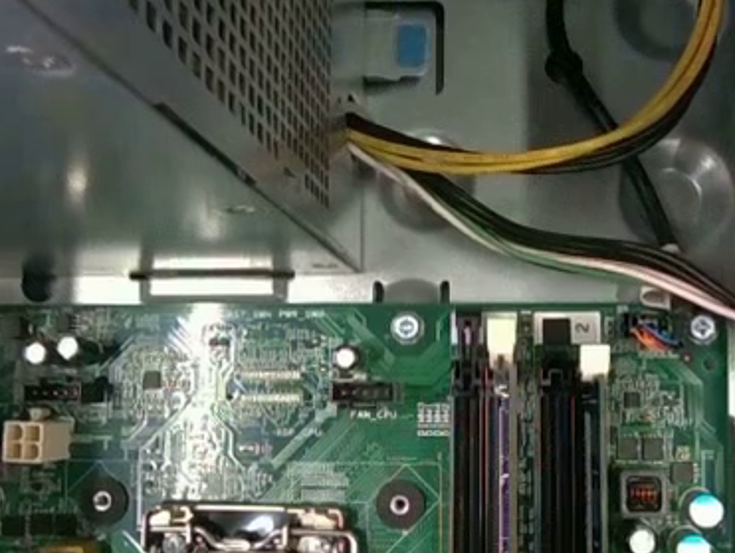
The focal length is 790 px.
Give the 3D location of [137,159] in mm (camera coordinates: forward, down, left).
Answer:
(109, -15, 30)

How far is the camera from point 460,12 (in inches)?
8.59

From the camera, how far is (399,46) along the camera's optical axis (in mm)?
219

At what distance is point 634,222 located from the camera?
7.90 inches

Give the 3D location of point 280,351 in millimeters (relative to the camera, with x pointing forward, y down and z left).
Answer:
(201, 19, 21)

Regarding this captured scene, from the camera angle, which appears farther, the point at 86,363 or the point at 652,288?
the point at 86,363

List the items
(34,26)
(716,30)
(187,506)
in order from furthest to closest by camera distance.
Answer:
(187,506), (716,30), (34,26)

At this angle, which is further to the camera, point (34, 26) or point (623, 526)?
point (623, 526)

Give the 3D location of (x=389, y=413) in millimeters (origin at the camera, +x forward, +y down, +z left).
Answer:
(194, 34, -6)

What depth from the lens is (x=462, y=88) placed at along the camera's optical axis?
0.705 ft

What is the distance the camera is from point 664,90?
0.159 meters

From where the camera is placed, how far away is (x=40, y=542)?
0.204 metres

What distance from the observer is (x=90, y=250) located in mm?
181

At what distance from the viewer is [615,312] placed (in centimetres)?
18.9

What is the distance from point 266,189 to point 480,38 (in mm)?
111

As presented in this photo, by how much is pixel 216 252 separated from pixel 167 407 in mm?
47

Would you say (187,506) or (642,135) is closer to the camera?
(642,135)

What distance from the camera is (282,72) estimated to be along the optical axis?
140 millimetres

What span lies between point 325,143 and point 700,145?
101 mm

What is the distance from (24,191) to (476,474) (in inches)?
4.16

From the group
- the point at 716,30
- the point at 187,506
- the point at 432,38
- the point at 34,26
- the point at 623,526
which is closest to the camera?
the point at 34,26

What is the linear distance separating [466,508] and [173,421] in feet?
0.258

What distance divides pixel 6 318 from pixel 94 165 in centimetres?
11.9
